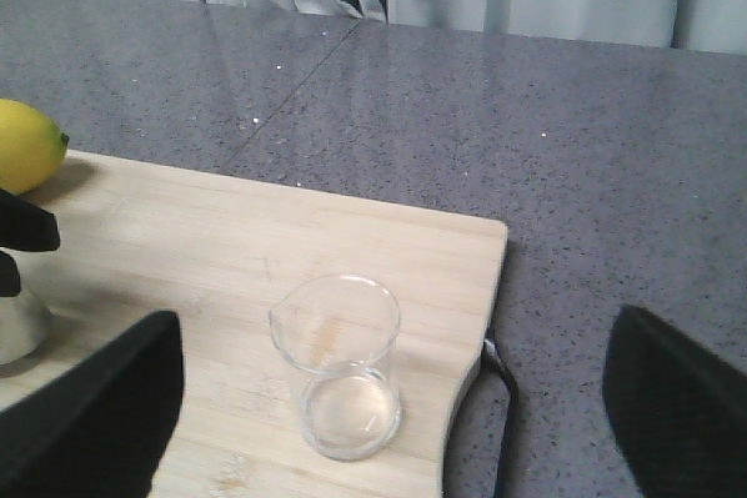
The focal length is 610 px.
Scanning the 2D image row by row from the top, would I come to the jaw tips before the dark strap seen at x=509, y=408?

Yes.

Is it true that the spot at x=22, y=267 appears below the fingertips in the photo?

No.

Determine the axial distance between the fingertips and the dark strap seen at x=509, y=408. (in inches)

About 4.7 inches.

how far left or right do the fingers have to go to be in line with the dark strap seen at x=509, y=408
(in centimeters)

4.7 centimeters right.

